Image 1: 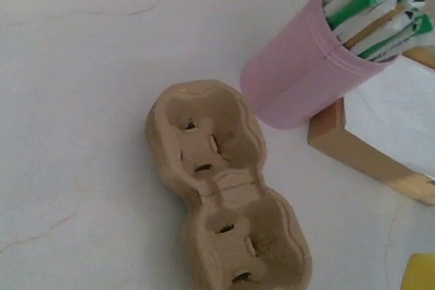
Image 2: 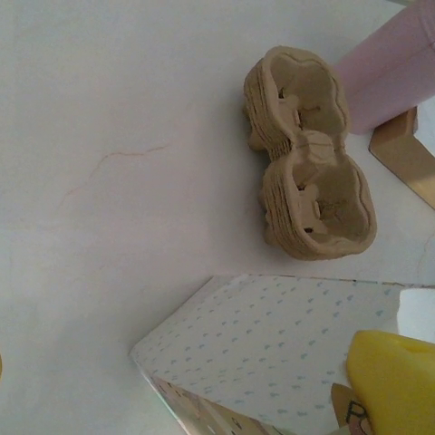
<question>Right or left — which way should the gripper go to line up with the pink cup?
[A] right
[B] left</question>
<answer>[A]</answer>
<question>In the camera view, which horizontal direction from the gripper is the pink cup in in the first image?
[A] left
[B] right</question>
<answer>[B]</answer>
